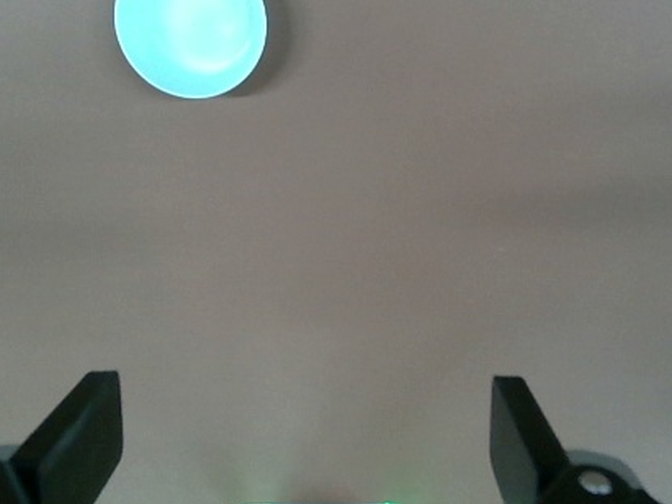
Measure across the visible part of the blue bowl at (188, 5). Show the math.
Physical span ≈ 12.2 cm
Edge pixels: (115, 20), (265, 20)
Span in the image = 265 − 115 = 150 px
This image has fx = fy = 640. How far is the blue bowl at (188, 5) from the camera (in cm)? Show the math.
Depth = focal length × physical span / span in the image = 640 × 12.2 / 150 = 52.1 cm
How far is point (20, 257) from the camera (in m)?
0.608
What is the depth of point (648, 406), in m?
0.646
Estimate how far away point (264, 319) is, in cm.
62.3
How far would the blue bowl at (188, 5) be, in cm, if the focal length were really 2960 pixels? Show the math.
Depth = focal length × physical span / span in the image = 2960 × 12.2 / 150 = 240.7 cm
